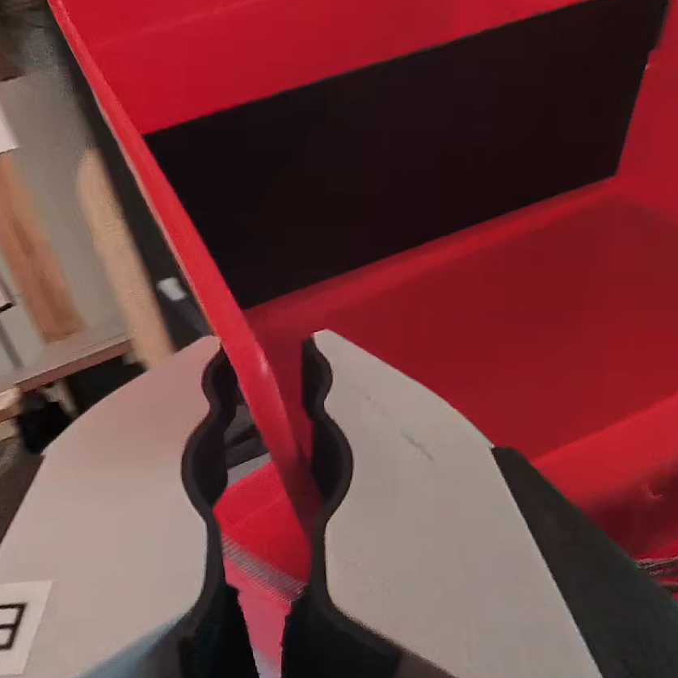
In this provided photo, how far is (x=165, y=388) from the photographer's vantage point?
0.343ft

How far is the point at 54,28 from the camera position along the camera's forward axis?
1.843ft

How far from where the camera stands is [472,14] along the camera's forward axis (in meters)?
0.350

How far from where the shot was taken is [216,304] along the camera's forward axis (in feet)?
0.390

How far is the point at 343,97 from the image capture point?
21.8 centimetres

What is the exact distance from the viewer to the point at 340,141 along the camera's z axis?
0.741 ft
